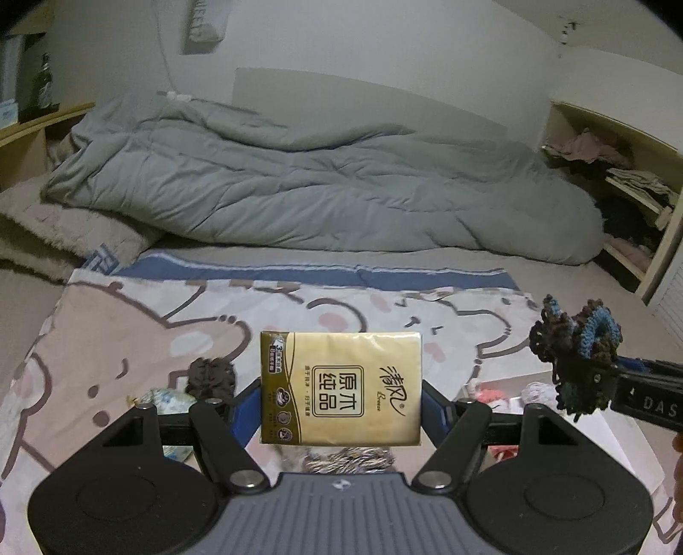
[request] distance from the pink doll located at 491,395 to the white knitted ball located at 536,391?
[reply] around 0.100 m
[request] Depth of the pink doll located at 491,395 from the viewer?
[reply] around 0.374 m
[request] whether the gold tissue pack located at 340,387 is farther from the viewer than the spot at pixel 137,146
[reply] no
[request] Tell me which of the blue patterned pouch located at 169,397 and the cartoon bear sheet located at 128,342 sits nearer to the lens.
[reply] the blue patterned pouch
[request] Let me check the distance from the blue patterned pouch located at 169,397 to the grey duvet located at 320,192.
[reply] around 0.575 m
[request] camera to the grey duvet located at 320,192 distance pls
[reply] around 0.719 m
